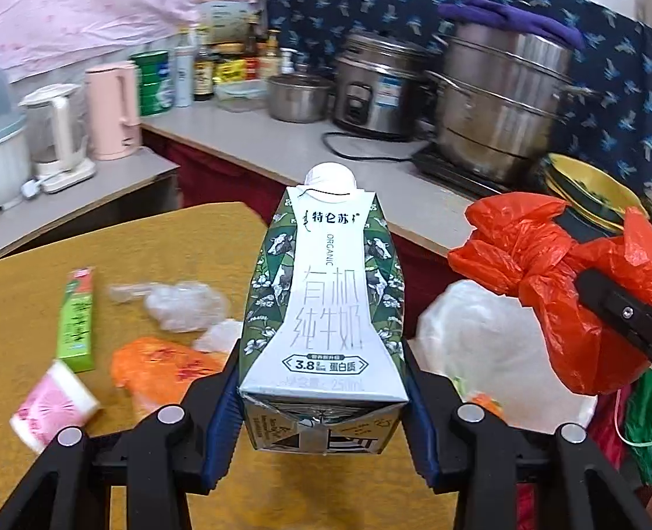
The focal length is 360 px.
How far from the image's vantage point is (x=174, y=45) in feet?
3.15

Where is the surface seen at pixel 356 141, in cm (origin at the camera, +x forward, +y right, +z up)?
(84.5, 7.6, 30.4)

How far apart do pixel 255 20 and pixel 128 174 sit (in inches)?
28.48

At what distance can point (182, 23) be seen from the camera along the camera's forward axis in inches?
36.67

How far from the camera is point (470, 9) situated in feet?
1.59

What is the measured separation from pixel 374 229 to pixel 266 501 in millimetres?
252

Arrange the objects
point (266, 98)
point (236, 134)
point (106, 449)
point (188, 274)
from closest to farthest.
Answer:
1. point (106, 449)
2. point (188, 274)
3. point (236, 134)
4. point (266, 98)

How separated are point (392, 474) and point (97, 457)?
0.953 feet

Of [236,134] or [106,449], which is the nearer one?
[106,449]

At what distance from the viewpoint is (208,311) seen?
14.20 inches

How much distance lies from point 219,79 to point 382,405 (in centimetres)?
116.7

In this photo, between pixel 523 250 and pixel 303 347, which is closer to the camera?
pixel 303 347

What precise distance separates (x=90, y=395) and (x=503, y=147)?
734mm

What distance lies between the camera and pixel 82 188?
651mm

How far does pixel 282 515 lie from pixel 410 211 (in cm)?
50.2

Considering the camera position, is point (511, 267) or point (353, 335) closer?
point (353, 335)

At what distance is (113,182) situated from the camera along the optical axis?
27.08 inches

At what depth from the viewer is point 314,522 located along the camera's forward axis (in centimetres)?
24.4

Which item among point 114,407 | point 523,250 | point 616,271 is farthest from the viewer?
point 114,407

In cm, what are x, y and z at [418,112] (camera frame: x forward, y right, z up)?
(86.1, 24.5, 40.0)

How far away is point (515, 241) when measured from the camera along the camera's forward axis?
0.19 meters

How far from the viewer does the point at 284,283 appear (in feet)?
0.39

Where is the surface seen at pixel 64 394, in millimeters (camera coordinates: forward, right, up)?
(240, -230, -117)
